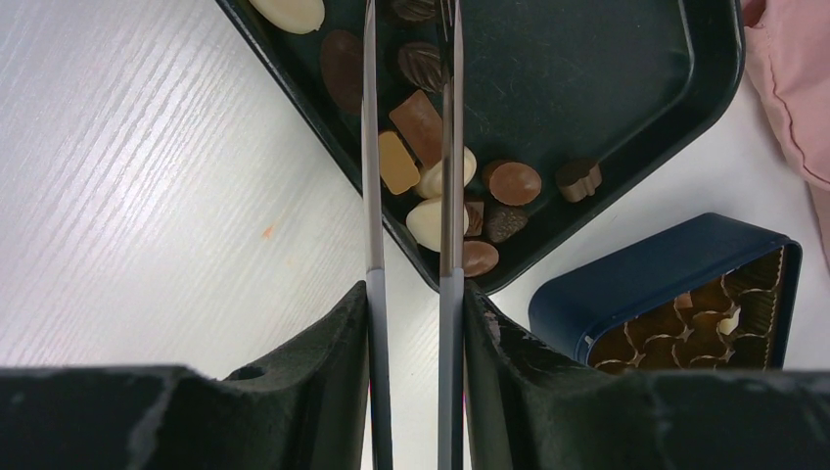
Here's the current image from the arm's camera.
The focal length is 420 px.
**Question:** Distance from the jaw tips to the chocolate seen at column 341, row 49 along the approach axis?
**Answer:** ~4.0 inches

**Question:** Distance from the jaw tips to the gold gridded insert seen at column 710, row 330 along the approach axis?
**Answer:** ~2.5 inches

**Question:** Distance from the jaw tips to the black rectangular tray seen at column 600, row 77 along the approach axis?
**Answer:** ~6.1 inches

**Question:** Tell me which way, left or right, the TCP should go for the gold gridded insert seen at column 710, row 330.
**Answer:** Right

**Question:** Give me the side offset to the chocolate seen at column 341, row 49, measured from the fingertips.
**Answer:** 1.3 inches to the left

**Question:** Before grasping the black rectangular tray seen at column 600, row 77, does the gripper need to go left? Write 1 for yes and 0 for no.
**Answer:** 0

